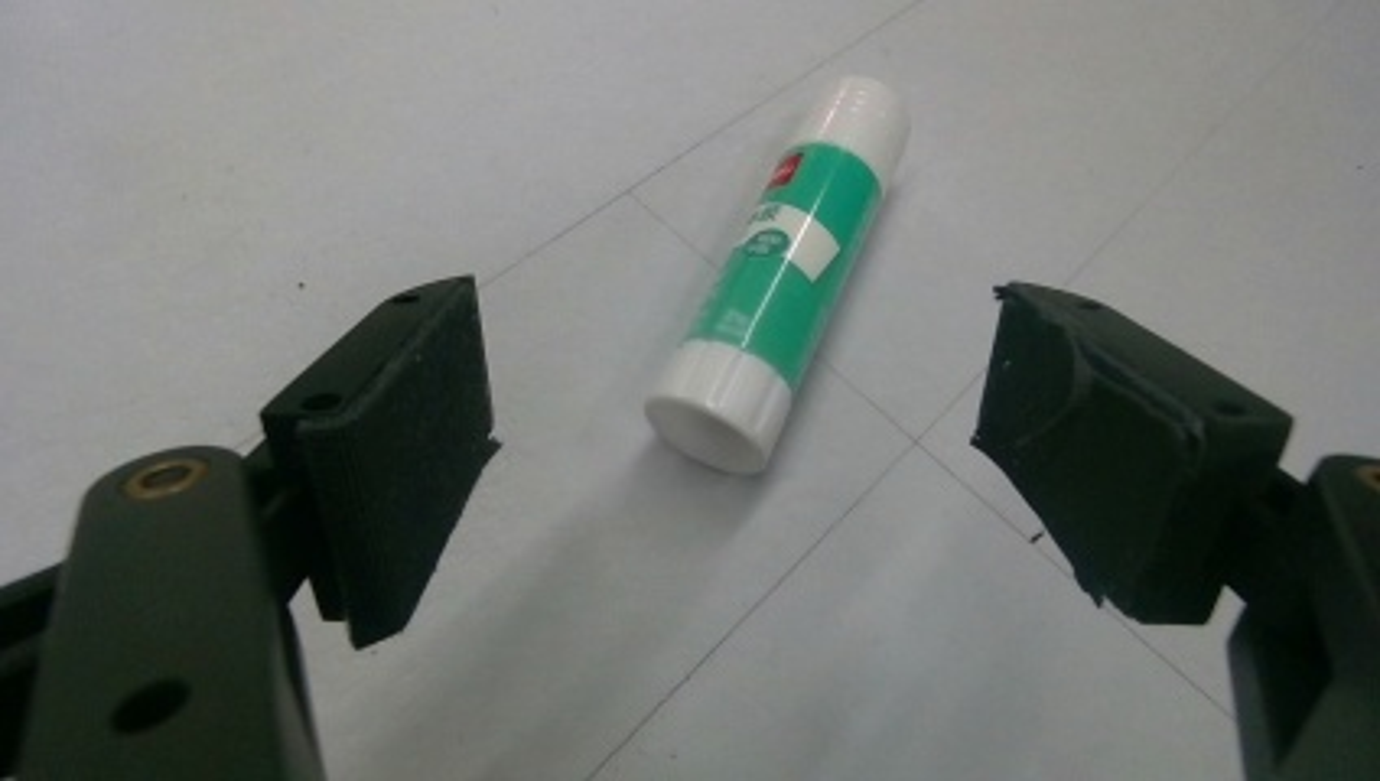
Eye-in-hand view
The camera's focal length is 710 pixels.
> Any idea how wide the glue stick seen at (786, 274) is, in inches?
Around 0.9 inches, I'd say.
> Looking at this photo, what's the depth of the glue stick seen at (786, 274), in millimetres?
Close to 137 millimetres.
